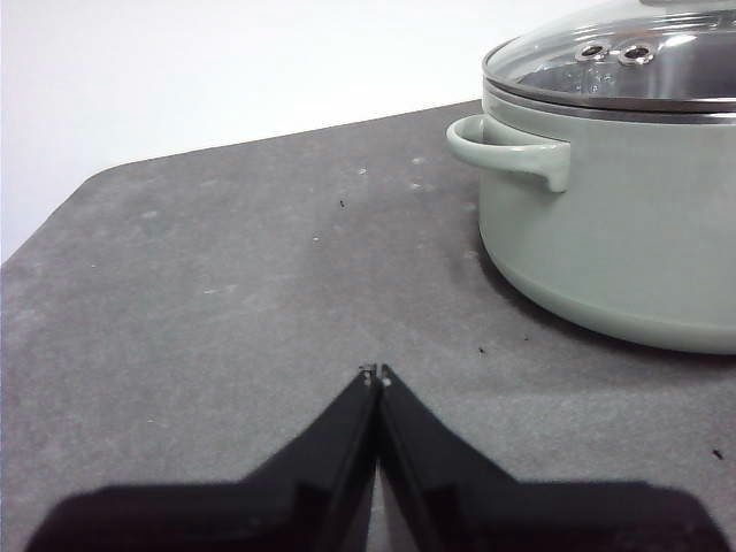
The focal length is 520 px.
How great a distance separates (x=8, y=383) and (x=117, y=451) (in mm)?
126

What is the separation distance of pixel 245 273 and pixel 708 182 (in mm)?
326

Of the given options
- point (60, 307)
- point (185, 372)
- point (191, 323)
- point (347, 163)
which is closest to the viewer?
point (185, 372)

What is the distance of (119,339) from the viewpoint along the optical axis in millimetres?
373

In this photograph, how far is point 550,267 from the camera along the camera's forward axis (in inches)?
11.19

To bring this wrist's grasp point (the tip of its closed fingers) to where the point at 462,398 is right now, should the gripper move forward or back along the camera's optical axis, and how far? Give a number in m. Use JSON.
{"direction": "forward", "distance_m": 0.145}

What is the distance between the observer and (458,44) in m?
0.73

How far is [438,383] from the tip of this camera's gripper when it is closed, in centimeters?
16.5

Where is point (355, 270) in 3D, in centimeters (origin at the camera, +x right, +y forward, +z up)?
(-1.6, 40.6, 0.5)

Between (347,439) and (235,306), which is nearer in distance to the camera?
(347,439)

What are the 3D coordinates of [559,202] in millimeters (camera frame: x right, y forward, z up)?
(91, 259, 37)

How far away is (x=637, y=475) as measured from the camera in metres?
0.23

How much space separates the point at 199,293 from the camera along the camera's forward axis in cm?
41.1

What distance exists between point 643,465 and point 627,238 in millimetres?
101

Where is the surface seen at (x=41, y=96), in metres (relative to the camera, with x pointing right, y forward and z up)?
(-0.439, 0.687, 0.237)

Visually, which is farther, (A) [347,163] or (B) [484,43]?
(B) [484,43]

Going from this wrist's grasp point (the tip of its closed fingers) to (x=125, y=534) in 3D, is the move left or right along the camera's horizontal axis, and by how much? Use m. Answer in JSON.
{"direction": "left", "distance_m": 0.025}

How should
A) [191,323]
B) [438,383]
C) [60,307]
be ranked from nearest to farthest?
[438,383] < [191,323] < [60,307]

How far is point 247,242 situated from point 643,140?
1.133 ft

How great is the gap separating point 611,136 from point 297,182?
1.347ft

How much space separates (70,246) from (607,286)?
501 millimetres

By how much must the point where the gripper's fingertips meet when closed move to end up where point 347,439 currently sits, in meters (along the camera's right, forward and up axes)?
(-0.005, -0.041, -0.002)

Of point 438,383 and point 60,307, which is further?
point 60,307

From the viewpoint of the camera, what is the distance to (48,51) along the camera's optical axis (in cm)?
66.2

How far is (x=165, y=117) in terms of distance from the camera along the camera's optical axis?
28.38 inches

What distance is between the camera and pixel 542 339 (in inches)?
12.05

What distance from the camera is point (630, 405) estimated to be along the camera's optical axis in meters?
0.26
